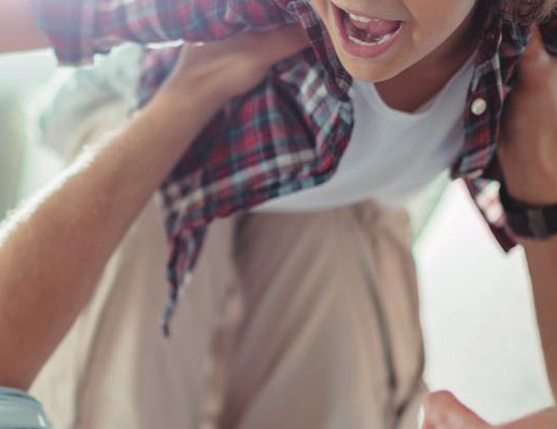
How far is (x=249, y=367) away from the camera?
1415mm

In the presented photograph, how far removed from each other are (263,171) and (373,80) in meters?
0.23

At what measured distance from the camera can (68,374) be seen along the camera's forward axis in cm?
129

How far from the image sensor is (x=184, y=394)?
53.0 inches

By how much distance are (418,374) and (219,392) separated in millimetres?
239

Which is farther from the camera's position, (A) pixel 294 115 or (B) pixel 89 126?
(B) pixel 89 126

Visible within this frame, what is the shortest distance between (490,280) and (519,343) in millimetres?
122

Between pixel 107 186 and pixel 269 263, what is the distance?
40cm

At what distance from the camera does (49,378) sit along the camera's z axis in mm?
1310

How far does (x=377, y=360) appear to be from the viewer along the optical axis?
136cm

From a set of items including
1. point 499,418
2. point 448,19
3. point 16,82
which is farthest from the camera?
point 16,82

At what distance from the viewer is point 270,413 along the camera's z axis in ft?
4.54

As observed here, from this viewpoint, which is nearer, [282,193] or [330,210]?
[282,193]

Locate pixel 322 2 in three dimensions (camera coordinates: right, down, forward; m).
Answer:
(0.03, -0.17, 0.90)

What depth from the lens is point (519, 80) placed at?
3.44 ft

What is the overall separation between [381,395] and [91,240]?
51 cm

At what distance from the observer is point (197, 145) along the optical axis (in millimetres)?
1155

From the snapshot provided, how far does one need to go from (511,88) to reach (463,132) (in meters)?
0.06

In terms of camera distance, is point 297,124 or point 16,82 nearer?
point 297,124

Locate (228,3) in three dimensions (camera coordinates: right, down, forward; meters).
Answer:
(-0.04, -0.19, 1.00)

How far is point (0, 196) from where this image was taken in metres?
2.63

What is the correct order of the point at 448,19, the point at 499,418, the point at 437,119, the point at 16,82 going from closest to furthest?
the point at 448,19 < the point at 437,119 < the point at 499,418 < the point at 16,82

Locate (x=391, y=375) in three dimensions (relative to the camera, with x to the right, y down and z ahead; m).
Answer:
(0.13, 0.19, 1.38)
